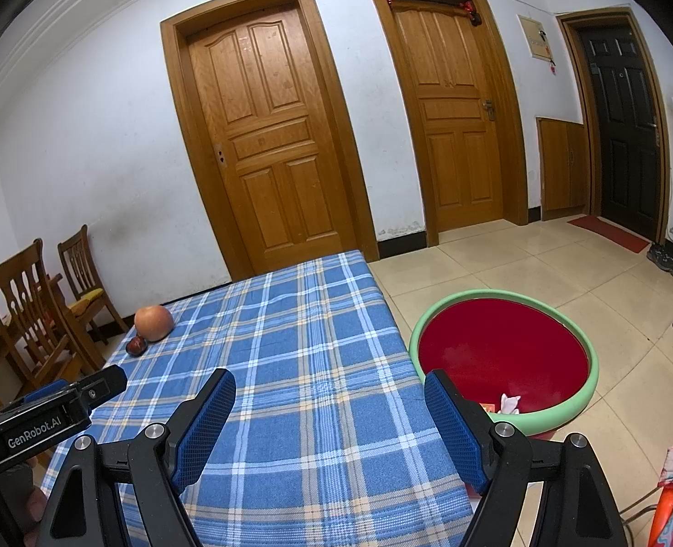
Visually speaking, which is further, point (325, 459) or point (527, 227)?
point (527, 227)

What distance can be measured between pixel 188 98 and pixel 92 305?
147.0cm

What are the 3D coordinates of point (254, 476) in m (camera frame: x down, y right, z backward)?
(0.173, -0.071, -0.190)

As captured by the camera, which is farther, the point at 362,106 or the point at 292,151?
the point at 292,151

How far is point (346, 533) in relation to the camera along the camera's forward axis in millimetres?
134

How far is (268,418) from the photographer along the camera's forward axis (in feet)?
0.816

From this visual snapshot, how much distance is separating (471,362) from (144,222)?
1892 millimetres

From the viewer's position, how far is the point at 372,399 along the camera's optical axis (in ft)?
0.804

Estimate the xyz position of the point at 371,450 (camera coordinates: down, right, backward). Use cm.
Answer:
(14.3, 2.9, -19.6)

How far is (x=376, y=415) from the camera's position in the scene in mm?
228

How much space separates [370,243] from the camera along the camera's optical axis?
1811 mm

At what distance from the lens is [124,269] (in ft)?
5.216

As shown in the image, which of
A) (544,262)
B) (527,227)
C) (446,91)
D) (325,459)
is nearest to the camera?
(325,459)

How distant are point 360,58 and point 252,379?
176.0 cm

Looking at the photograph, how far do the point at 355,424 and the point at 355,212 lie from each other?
1.640m

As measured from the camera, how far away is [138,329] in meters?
0.414

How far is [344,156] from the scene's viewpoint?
157.8 centimetres
